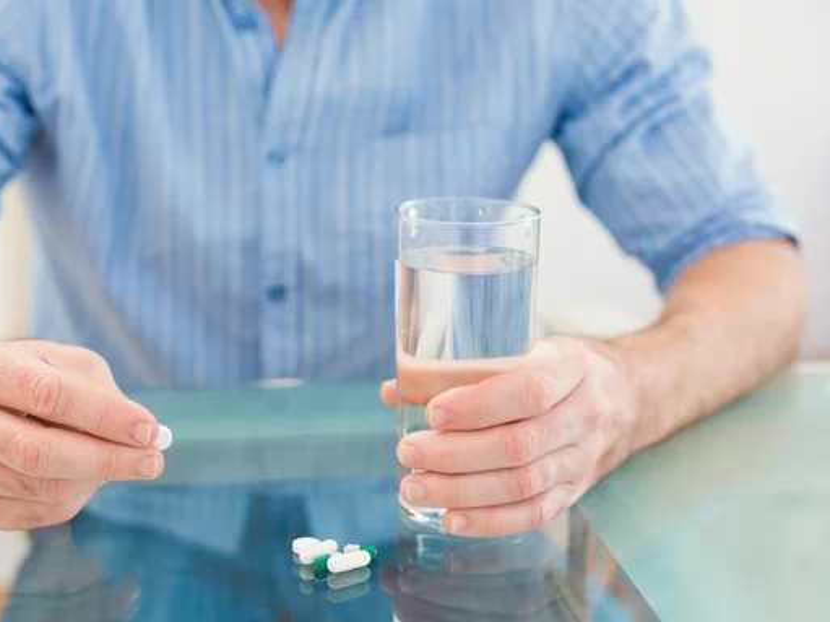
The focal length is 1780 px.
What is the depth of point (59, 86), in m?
1.134
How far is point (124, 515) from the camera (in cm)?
81.9
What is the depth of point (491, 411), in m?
0.779
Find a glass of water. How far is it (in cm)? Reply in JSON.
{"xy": [458, 302], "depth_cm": 77.2}
